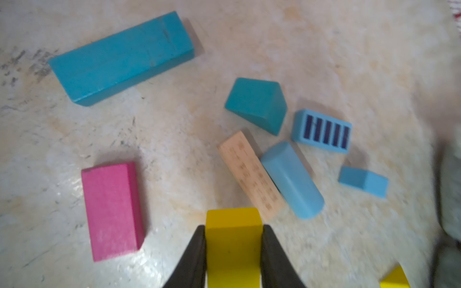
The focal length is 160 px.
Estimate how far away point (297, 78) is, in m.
0.164
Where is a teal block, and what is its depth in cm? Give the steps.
Pixel: (106, 66)
Endpoints: (62, 85), (188, 36)
Size in pixels = √((188 - 62)² + (85 - 36)²) = 135 px
True size ≈ 8.9 cm
Depth = focal length × true size / size in pixels = 160 × 8.9 / 135 = 10.5 cm
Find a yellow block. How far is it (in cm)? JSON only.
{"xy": [233, 226], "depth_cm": 7.9}
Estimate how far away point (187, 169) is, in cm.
13.7
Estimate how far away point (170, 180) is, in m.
0.133
